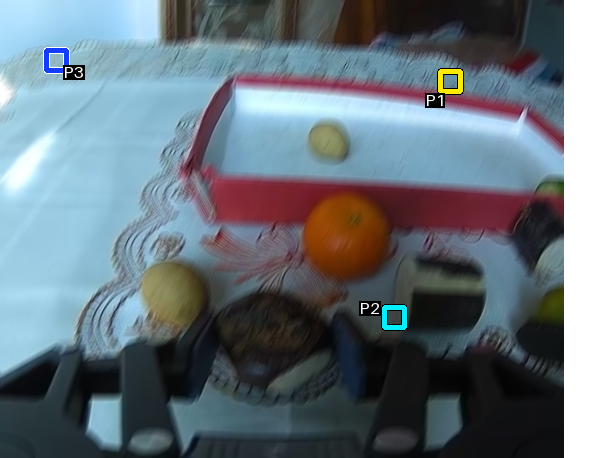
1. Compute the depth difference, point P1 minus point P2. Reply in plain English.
Measured from the camera, point P1 sits behind point P2 by 37.9 cm.
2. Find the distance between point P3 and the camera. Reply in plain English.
Point P3 appears at a camera distance of 56.0 cm.
